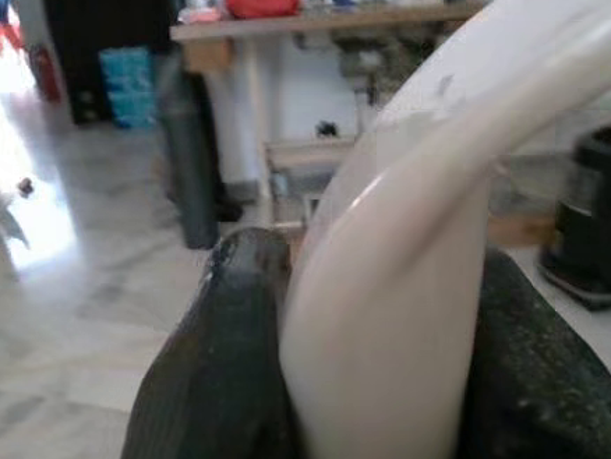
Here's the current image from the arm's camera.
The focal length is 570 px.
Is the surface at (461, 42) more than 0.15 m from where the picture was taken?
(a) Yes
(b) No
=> b
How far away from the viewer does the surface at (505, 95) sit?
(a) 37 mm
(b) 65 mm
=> b
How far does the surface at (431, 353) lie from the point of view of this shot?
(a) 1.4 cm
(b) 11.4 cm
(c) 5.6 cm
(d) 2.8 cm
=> c
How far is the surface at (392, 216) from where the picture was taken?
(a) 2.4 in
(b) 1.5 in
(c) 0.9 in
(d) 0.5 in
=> a
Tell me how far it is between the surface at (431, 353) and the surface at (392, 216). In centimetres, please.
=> 1.5 cm
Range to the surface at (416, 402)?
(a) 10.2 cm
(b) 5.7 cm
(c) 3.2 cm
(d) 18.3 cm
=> b
